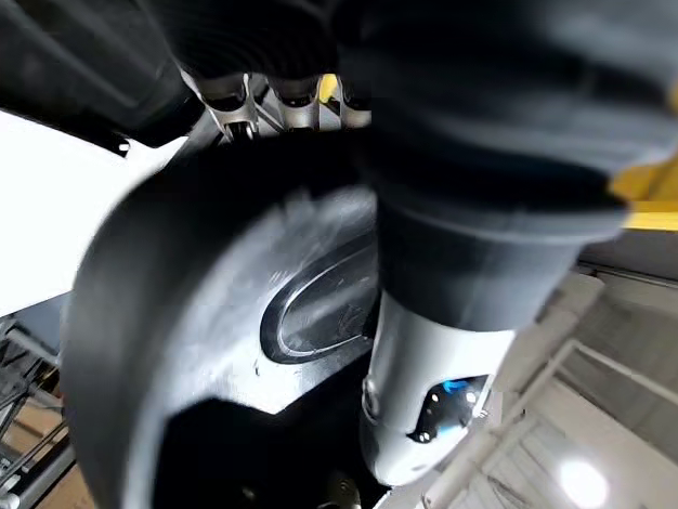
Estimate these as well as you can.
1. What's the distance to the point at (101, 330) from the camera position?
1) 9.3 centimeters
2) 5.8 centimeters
1) 9.3 centimeters
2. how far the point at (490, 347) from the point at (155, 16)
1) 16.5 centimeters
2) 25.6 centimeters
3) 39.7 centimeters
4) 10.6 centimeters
4) 10.6 centimeters
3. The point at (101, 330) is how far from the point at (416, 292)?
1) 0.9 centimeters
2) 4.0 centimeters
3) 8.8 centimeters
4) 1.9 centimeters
3) 8.8 centimeters
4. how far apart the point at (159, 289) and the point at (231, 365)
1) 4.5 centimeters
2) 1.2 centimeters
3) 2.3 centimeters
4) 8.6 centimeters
1) 4.5 centimeters
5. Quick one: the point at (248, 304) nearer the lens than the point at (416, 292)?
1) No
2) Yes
1) No
